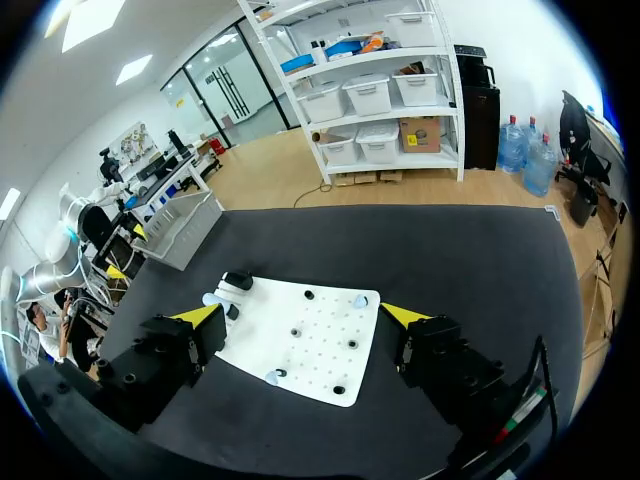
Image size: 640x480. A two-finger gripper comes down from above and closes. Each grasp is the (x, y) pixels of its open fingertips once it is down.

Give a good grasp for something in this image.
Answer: [[274, 366], [285, 389]]

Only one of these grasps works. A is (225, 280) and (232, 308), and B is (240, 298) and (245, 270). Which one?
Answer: B

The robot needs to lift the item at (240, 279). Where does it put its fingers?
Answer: [[239, 270], [247, 298]]

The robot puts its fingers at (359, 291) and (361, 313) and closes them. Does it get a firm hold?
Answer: Yes

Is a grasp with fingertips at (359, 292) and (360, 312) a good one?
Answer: Yes

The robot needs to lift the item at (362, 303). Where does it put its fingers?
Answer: [[359, 321], [362, 283]]

